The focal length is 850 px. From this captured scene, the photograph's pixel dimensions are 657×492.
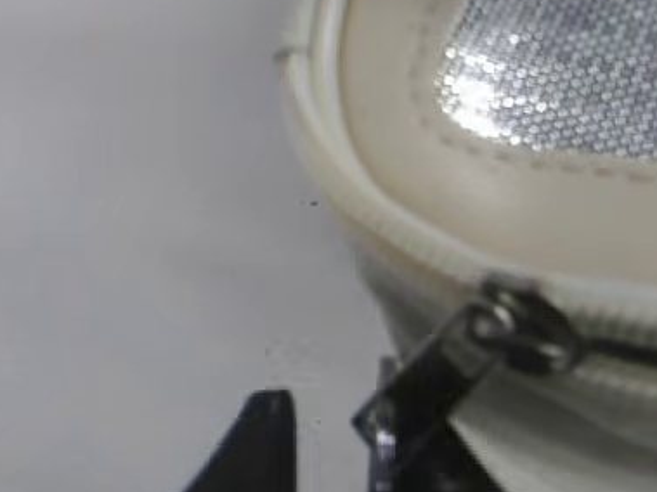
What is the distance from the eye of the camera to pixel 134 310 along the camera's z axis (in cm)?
25.7

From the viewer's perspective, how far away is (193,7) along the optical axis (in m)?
0.301

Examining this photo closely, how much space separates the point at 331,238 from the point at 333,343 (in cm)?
3.3

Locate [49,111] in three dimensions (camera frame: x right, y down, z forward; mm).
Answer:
(-97, -47, 296)

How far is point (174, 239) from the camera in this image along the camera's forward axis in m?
0.263

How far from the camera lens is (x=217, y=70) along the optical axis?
28.8cm

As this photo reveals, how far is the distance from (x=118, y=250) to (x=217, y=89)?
6.4 centimetres

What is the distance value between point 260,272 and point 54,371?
0.226 feet

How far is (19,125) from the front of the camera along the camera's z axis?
0.974 ft

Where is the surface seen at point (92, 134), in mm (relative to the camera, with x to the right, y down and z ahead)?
(-80, -38, 288)

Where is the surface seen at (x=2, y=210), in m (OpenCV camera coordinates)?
(-0.109, -0.012, 0.284)

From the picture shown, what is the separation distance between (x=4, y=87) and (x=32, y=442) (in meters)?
0.131

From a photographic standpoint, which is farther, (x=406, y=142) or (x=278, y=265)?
(x=278, y=265)

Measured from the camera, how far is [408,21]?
0.099 metres

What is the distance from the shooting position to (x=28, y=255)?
275mm

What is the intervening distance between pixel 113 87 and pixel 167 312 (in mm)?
89

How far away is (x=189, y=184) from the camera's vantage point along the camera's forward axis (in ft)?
0.888

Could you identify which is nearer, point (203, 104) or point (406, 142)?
point (406, 142)

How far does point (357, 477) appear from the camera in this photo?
222 millimetres

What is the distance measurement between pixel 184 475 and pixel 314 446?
37mm

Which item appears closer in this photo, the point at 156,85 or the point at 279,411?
the point at 279,411
